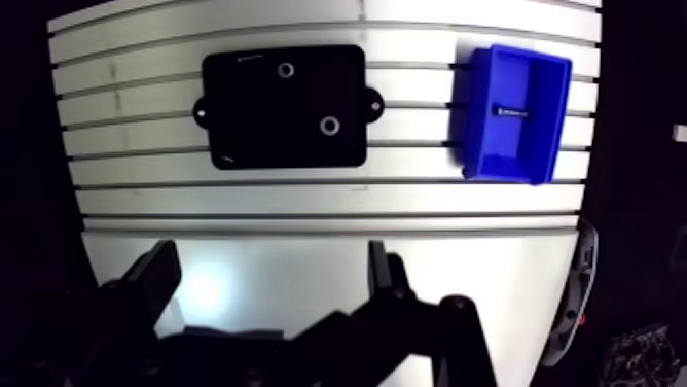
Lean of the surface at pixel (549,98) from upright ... 8°
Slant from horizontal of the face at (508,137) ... 0°
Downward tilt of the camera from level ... 70°
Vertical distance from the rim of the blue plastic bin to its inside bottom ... 7 centimeters
